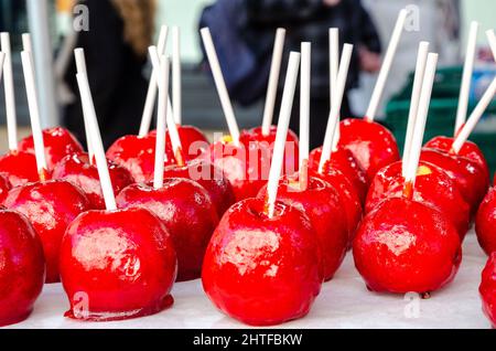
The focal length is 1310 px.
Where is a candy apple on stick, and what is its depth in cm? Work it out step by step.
Position in the image: (266, 247)
Endpoints: (255, 325), (292, 53)
Size in pixels = sqrt((292 - 255)**2 + (325 - 53)**2) = 275 px
True size ~ 17.3 cm
Distance from the camera = focal length * true size / size in pixels = 1310 * 17.3 / 275 = 82.4 cm
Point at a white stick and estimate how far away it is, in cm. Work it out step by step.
Position in the image: (282, 131)
Endpoints: (269, 215), (293, 52)
Size in pixels = sqrt((293 - 269)**2 + (215 - 52)**2) = 165 px
True size ~ 10.5 cm
Distance from the camera = focal length * true size / size in pixels = 1310 * 10.5 / 165 = 83.4 cm
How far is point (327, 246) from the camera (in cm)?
91.8
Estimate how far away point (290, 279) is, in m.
0.83
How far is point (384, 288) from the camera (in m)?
0.88
